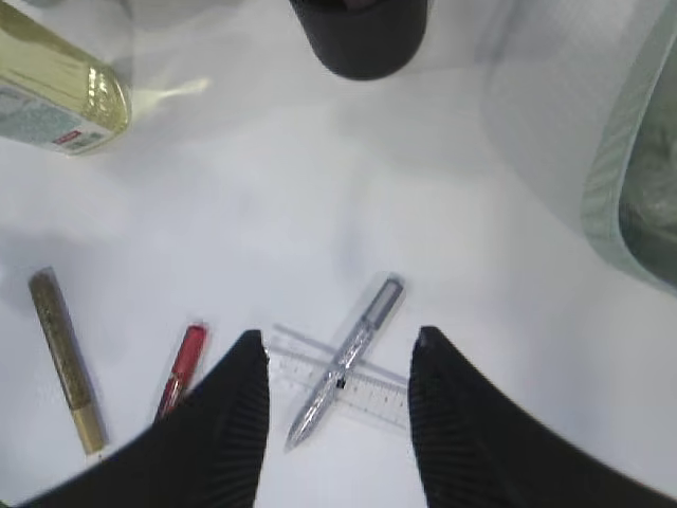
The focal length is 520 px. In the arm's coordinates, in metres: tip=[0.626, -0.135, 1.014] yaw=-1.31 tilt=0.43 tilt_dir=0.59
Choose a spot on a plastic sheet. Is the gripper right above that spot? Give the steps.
Plastic sheet: at (650, 217)
Going straight down, the gripper lands at: (379, 267)
Gap right in the image ≈ 0.161 m
Gap up in the image ≈ 0.030 m
Image right, in the arm's axes = (cos(yaw), sin(yaw)) = (cos(-1.31), sin(-1.31)) = (0.258, -0.966)
Image up, in the arm's axes = (-sin(yaw), cos(yaw)) = (0.966, 0.258)
Move = gap right * image right + gap up * image up = 0.161 * (0.258, -0.966) + 0.030 * (0.966, 0.258) = (0.071, -0.148) m
Goal = tip + move = (0.626, -0.135) + (0.071, -0.148) = (0.697, -0.283) m
Distance to move = sqrt(0.071^2 + (-0.148)^2) = 0.164 m
Lined up (within 0.02 m)? 0.164 >= 0.02, so no
